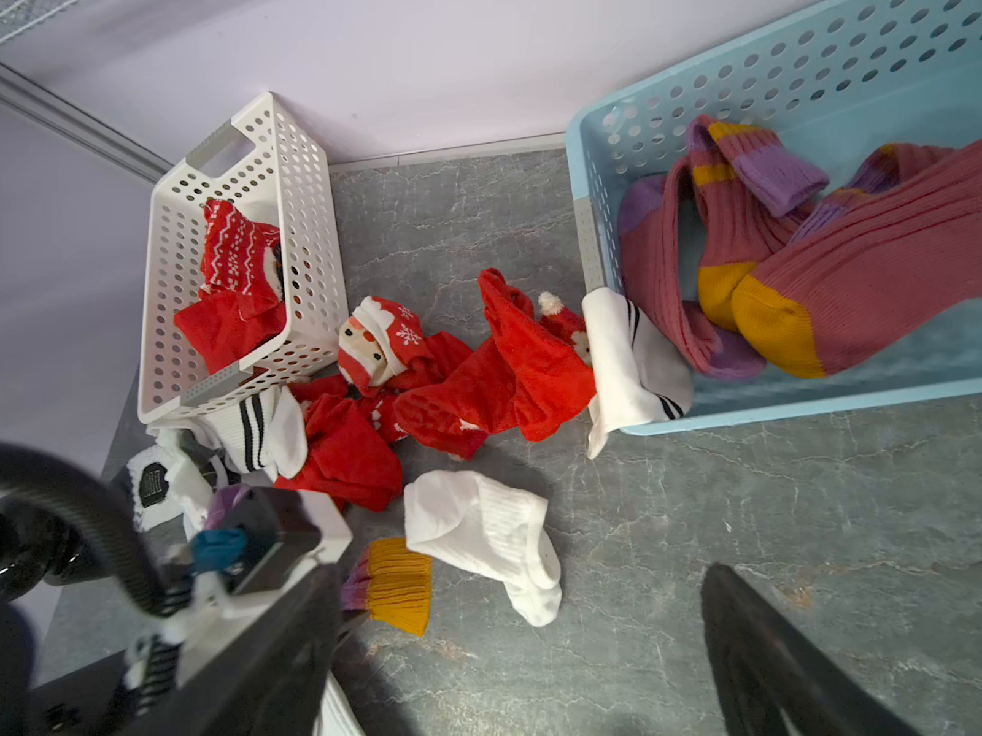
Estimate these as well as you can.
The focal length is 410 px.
Query: If the end effector should aim straight at the white basket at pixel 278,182, what in-plane move is needed? (Unit: metres) A rough figure will do.
Result: 0.24 to the left, 0.05 up
Query: From the tips of the fingers, how far forward along the approach axis is the white sock at pixel 471,519? (Unit: metres) A rough figure will do. Leave out the unit.
Result: 0.15
Query: how far forward must the claw go to be level with the white basket
(Unit: metres) A rough figure will do. Leave out the unit.
Result: 0.37
Query: Looking at the image, does the white sock at pixel 471,519 sit to the right of the end effector?
Result: no
